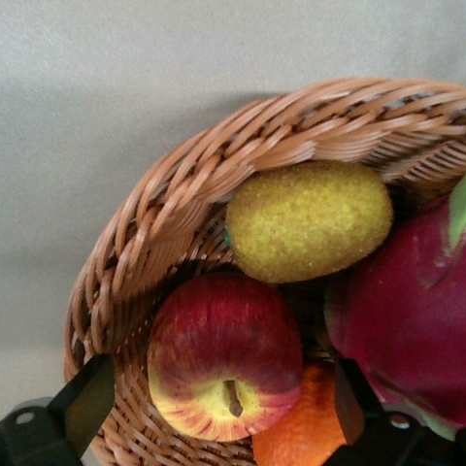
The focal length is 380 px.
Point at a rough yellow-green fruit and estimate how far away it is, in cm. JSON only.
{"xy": [308, 221], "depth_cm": 13.4}
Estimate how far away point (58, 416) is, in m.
0.113
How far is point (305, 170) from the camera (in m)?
0.141
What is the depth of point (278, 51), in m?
0.175
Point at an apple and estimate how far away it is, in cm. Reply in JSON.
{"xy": [223, 355], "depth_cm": 14.4}
